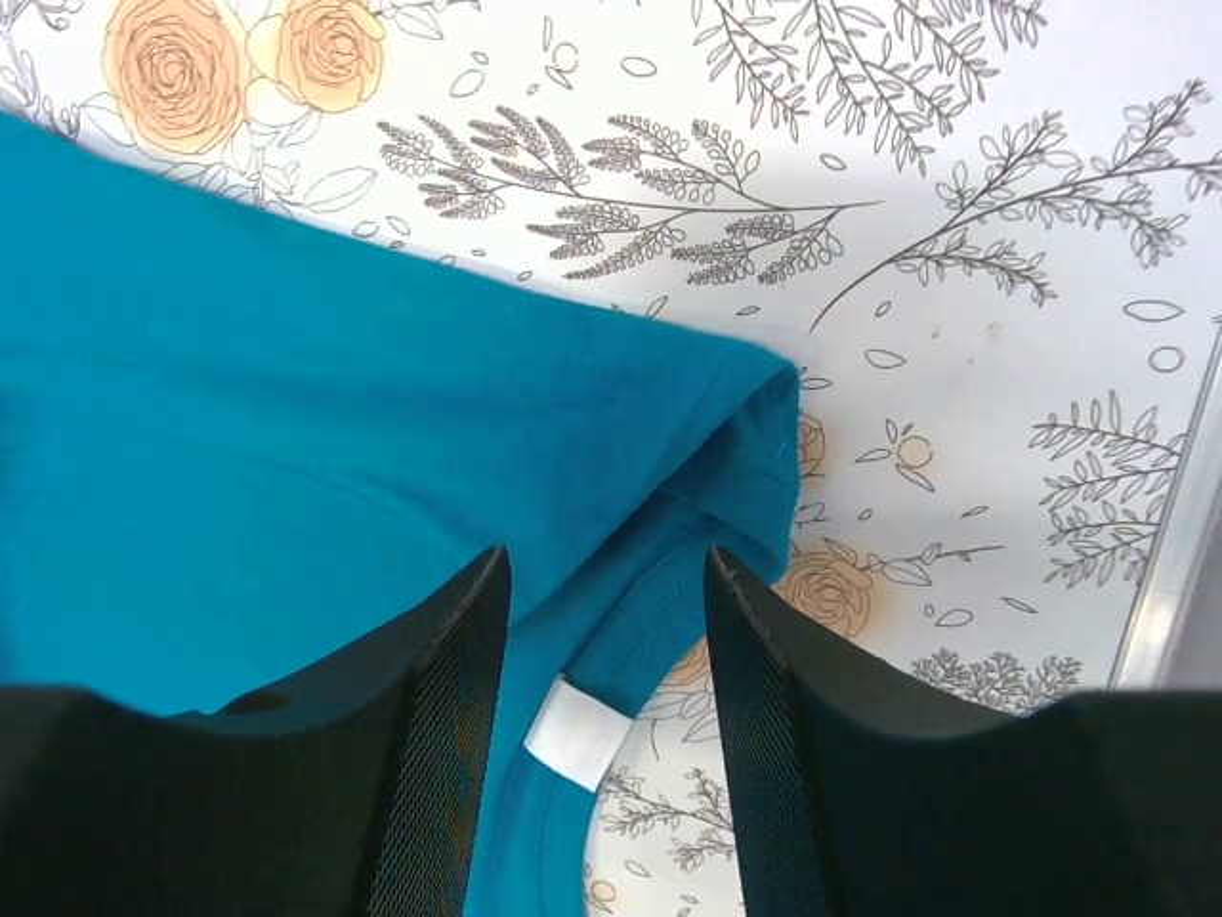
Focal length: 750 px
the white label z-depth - 20.4 centimeters
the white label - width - 2.3 centimeters
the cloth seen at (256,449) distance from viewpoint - 19.8 centimeters
